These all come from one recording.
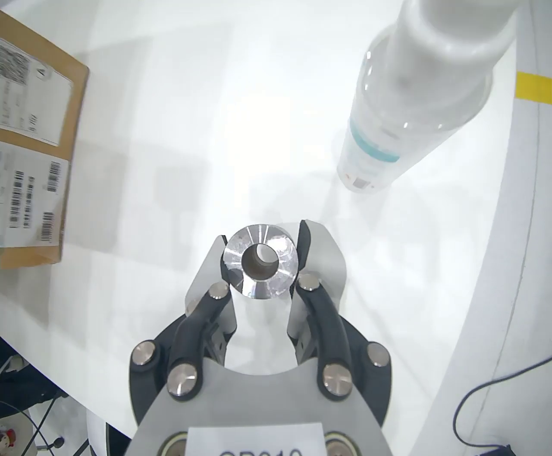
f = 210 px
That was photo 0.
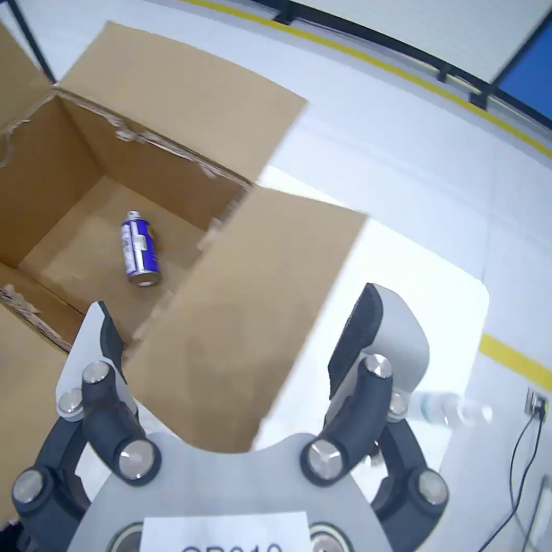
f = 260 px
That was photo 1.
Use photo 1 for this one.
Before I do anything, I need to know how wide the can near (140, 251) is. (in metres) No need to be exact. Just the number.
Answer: 0.04
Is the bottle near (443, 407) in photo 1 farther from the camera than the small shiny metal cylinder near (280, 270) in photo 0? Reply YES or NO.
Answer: YES
